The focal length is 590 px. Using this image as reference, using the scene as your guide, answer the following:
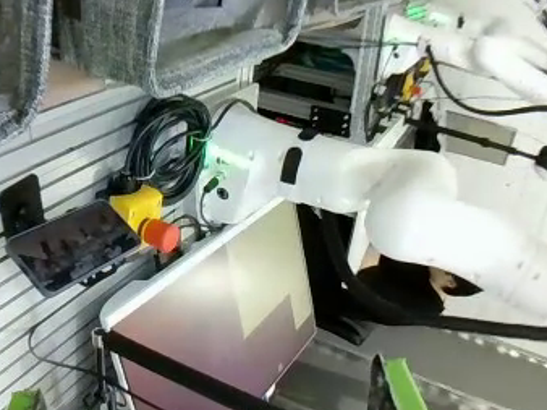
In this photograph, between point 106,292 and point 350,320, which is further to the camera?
point 350,320

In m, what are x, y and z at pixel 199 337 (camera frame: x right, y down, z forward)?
(-0.116, 0.214, 0.922)

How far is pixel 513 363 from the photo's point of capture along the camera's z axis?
411.0cm

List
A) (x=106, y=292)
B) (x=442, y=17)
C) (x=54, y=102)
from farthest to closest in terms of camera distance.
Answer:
(x=442, y=17) → (x=106, y=292) → (x=54, y=102)

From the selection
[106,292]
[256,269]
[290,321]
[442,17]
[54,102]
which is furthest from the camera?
[442,17]

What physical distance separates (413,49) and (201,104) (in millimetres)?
1337

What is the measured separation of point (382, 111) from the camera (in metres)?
2.107

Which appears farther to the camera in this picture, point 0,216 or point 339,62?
point 339,62

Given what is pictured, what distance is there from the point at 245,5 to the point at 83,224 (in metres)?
0.285

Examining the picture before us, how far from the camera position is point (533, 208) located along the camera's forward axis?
373.7 centimetres

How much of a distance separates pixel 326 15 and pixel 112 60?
0.392 meters

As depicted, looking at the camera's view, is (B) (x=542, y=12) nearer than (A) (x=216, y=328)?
No

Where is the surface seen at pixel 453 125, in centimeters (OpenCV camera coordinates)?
(92.0, -40.3, 287.1)

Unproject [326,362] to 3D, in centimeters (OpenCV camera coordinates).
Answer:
(39.7, 112.8, 413.9)

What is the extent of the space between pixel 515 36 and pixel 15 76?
207.9 centimetres

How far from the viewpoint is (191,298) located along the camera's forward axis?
35.91 inches

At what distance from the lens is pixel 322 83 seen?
2205 millimetres

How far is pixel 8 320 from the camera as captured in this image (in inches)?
24.74

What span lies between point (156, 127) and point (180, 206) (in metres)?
0.175

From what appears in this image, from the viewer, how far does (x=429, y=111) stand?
2611 millimetres

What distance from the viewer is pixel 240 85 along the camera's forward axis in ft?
3.183

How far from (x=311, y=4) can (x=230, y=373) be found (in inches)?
25.07

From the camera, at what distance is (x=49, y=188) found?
0.640 m
